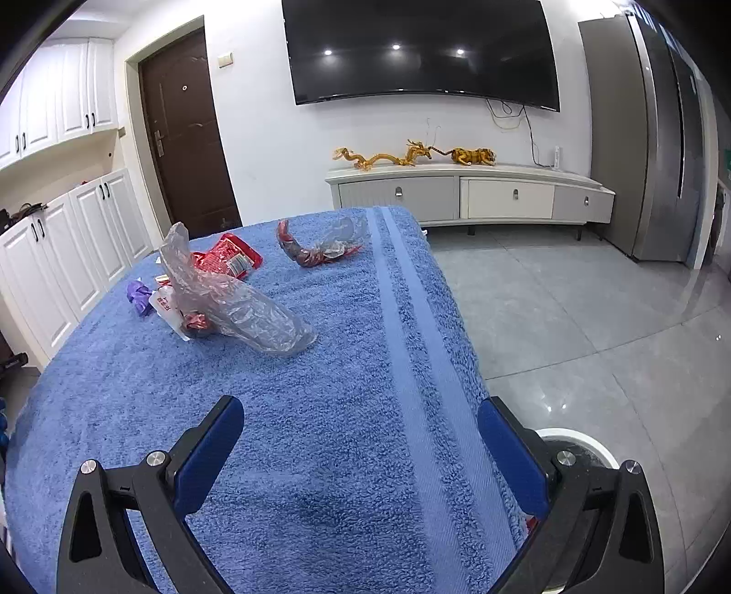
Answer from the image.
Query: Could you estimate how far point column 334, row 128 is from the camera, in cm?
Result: about 123.1 centimeters
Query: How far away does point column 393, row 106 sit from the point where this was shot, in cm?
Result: about 115.9 centimeters
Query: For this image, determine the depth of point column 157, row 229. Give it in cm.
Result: about 186.2 centimeters
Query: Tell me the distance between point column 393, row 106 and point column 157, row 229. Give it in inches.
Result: about 81.7 inches
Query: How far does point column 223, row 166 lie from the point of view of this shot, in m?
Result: about 1.797 meters
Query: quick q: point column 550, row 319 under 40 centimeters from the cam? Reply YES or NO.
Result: NO
